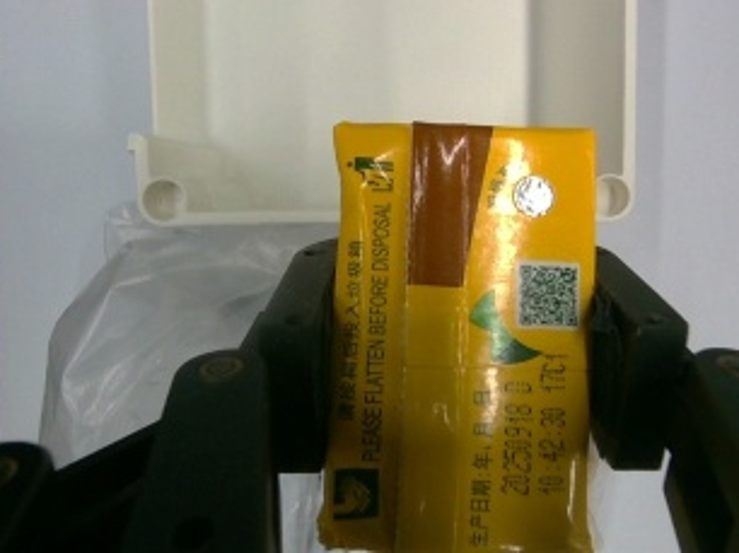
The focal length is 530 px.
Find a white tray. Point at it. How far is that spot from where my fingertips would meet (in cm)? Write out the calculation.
Where the fingertips would meet: pixel (460, 293), depth ~ 11.2 cm
White tray: pixel (291, 54), depth ~ 27.3 cm
Forward = object depth - fingertip depth = 27.3 - 11.2 = 16.1 cm
Right of the fingertips ~ -7.6 cm
Down from the fingertips ~ -11.5 cm
Total distance = sqrt(forward**2 + right**2 + down**2) = sqrt(16.1**2 + (-7.6)**2 + (-11.5)**2) = 21.2 cm
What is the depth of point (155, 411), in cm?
22.9
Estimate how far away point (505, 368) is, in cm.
8.3
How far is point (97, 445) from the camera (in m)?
0.21
